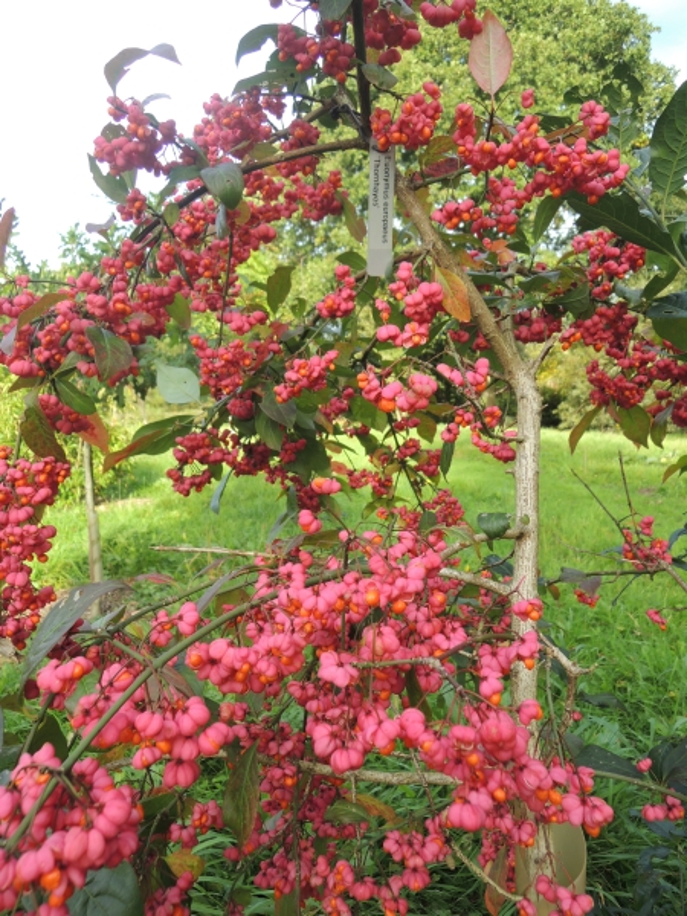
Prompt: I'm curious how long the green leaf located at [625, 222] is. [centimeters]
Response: close to 9 centimetres

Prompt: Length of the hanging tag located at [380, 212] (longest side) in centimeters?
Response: Roughly 11 centimetres.

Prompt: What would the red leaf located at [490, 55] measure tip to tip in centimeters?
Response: My estimate is 7 centimetres.

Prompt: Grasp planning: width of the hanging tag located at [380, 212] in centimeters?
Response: About 2 centimetres, judging by the image.

